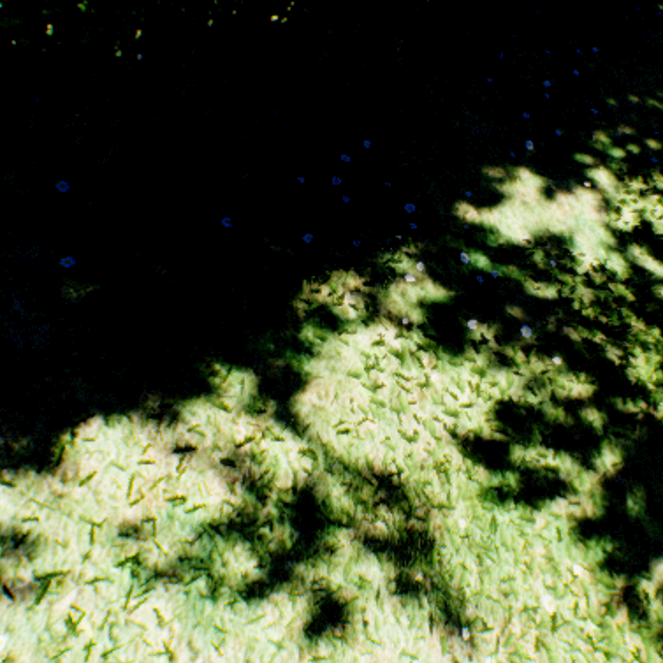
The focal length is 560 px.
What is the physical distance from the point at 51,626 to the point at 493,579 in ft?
7.34

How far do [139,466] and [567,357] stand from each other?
301 centimetres

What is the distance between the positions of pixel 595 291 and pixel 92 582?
4.00 meters

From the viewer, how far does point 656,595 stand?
11.7 feet

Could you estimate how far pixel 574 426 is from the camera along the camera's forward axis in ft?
12.8

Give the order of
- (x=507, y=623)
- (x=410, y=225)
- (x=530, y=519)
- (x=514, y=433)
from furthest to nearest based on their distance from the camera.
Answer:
(x=410, y=225)
(x=514, y=433)
(x=530, y=519)
(x=507, y=623)

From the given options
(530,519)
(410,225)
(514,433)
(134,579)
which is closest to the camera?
(134,579)

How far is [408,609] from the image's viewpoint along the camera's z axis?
325cm

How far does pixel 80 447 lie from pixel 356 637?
1.74m

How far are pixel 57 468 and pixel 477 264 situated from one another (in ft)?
10.0

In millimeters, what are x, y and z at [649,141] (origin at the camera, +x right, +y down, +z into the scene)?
(3572, -2123, 5701)

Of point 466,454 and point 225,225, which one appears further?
point 225,225

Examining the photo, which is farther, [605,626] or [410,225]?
[410,225]

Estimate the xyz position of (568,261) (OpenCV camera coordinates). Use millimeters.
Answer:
(2072, -615, 4624)

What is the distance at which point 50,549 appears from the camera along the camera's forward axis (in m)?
3.01

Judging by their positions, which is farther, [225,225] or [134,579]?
[225,225]

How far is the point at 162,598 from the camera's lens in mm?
3025

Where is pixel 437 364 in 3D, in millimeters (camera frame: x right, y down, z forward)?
(750, 216, 3887)

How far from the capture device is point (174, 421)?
3.36 m

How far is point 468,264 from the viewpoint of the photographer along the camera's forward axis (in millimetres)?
4334

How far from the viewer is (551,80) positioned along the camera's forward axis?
18.7ft

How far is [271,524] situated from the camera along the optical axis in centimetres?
326

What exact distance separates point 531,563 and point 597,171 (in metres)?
3.77
